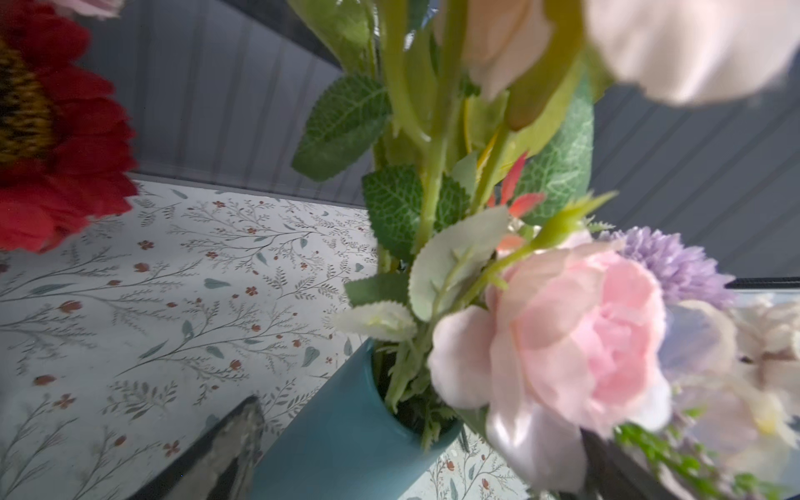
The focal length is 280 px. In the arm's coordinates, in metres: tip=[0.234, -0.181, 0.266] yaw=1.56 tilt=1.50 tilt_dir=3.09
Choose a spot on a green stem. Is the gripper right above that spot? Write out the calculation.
Green stem: at (431, 183)
Going straight down, the gripper lands at: (398, 412)
Offset right in the picture ≈ -0.022 m (as if seen from straight overhead; perspective puts the point's pixel right of the landing spot)
Offset up in the picture ≈ 0.024 m
Picture right, in the arm's axes = (cos(yaw), sin(yaw)) = (cos(1.56), sin(1.56)) = (0.011, 1.000)
Picture up, in the arm's axes = (-sin(yaw), cos(yaw)) = (-1.000, 0.011)
Move = offset right * picture right + offset up * picture up = -0.022 * (0.011, 1.000) + 0.024 * (-1.000, 0.011) = (-0.024, -0.022) m
Target = tip + move = (0.234, -0.181) + (-0.024, -0.022) = (0.210, -0.203) m
Distance to move = sqrt((-0.024)^2 + (-0.022)^2) = 0.033 m
Lined up (within 0.02 m)? 0.033 >= 0.02, so no
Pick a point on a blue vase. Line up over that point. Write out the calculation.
Blue vase: at (346, 453)
Going straight down, the gripper lands at: (398, 412)
Offset right in the picture ≈ 0.011 m (as if seen from straight overhead; perspective puts the point's pixel left of the landing spot)
Offset up in the picture ≈ 0.023 m (as if seen from straight overhead; perspective puts the point's pixel below the landing spot)
Picture right, in the arm's axes = (cos(yaw), sin(yaw)) = (cos(1.56), sin(1.56)) = (0.011, 1.000)
Picture up, in the arm's axes = (-sin(yaw), cos(yaw)) = (-1.000, 0.011)
Move = offset right * picture right + offset up * picture up = 0.011 * (0.011, 1.000) + 0.023 * (-1.000, 0.011) = (-0.023, 0.011) m
Target = tip + move = (0.234, -0.181) + (-0.023, 0.011) = (0.211, -0.170) m
Distance to move = sqrt((-0.023)^2 + 0.011^2) = 0.025 m
Already lined up (within 0.02 m)? 0.025 >= 0.02, so no
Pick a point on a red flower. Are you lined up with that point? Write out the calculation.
Red flower: at (71, 99)
Going straight down, the gripper lands at: (398, 412)
Offset right in the picture ≈ -0.154 m
Offset up in the picture ≈ 0.073 m
Picture right, in the arm's axes = (cos(yaw), sin(yaw)) = (cos(1.56), sin(1.56)) = (0.011, 1.000)
Picture up, in the arm's axes = (-sin(yaw), cos(yaw)) = (-1.000, 0.011)
Move = offset right * picture right + offset up * picture up = -0.154 * (0.011, 1.000) + 0.073 * (-1.000, 0.011) = (-0.075, -0.153) m
Target = tip + move = (0.234, -0.181) + (-0.075, -0.153) = (0.159, -0.334) m
Distance to move = sqrt((-0.075)^2 + (-0.153)^2) = 0.170 m
Lined up (within 0.02 m)? 0.170 >= 0.02, so no
